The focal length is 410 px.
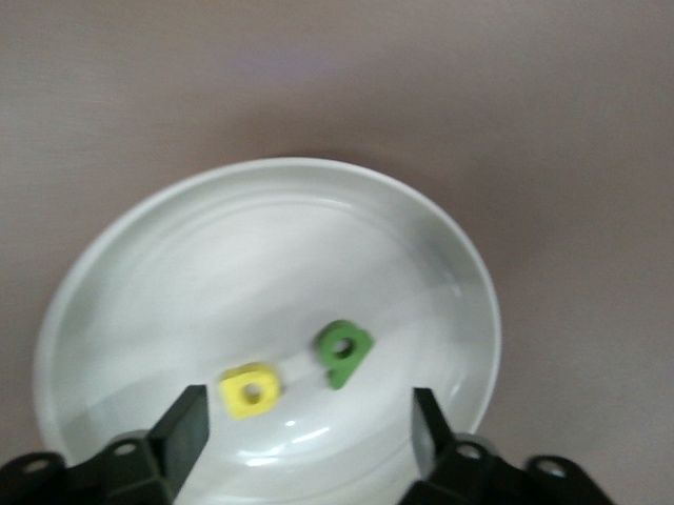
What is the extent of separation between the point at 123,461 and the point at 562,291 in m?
0.222

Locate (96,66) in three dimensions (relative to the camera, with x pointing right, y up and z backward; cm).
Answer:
(-9.2, 7.1, -15.2)

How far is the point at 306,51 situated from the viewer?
6.53 inches

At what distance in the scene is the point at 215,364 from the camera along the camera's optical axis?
7.55 inches

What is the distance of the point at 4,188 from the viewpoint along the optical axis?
15.8 centimetres

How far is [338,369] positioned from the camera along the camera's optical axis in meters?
0.201

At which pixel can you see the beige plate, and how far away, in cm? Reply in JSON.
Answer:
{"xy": [126, 274], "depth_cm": 16.5}

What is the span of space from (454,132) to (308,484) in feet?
0.650

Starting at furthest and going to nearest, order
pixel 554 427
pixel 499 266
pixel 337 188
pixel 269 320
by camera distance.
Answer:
1. pixel 554 427
2. pixel 499 266
3. pixel 269 320
4. pixel 337 188

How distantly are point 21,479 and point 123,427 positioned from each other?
9.5cm

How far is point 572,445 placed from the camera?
0.265 meters

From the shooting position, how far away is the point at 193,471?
0.663 ft

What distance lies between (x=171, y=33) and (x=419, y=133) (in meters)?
0.109

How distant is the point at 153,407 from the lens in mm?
189

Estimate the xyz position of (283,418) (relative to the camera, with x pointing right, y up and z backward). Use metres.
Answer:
(-0.029, -0.084, -0.208)

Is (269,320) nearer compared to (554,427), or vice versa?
(269,320)

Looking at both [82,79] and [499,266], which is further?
[499,266]

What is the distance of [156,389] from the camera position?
0.615 ft
